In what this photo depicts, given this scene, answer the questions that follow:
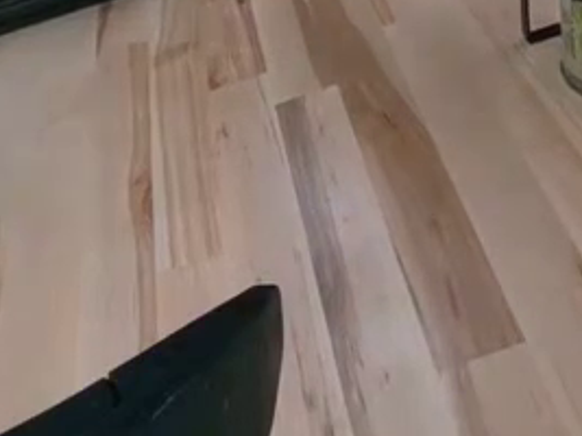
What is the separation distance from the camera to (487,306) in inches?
13.43

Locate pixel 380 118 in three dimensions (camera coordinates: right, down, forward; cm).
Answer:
(5.9, -6.4, 45.3)

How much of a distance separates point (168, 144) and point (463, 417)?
0.284 m

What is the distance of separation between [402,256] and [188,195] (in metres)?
0.153

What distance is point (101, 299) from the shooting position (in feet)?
1.404

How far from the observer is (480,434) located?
0.993ft

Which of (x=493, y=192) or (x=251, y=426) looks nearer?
(x=251, y=426)

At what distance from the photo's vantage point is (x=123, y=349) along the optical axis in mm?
399

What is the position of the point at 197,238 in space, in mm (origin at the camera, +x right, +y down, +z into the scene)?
(-53, 12, 435)

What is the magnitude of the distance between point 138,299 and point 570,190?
0.248 m

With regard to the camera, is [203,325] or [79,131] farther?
[79,131]

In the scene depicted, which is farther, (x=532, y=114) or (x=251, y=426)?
(x=532, y=114)

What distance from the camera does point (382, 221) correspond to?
398mm

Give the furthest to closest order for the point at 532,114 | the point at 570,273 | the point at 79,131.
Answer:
the point at 79,131
the point at 532,114
the point at 570,273

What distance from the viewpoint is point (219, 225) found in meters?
0.436

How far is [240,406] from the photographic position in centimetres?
8.9

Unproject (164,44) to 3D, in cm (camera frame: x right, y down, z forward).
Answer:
(-9.8, -14.0, 58.8)

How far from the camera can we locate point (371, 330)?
35.5 cm

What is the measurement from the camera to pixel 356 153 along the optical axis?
0.440 meters

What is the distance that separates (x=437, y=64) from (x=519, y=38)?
6.0cm

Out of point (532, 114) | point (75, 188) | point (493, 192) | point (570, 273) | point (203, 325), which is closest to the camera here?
point (203, 325)

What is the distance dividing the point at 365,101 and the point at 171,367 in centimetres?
40.5

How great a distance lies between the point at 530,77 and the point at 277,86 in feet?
0.581
